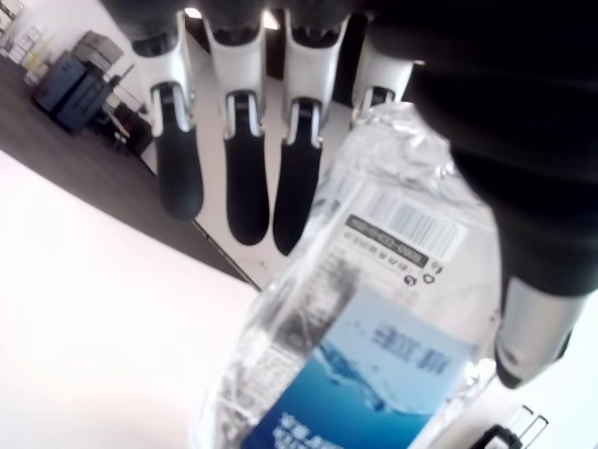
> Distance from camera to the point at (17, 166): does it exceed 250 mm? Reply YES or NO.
YES
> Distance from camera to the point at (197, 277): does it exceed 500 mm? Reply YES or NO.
YES
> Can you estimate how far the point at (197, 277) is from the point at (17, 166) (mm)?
Close to 419 mm.
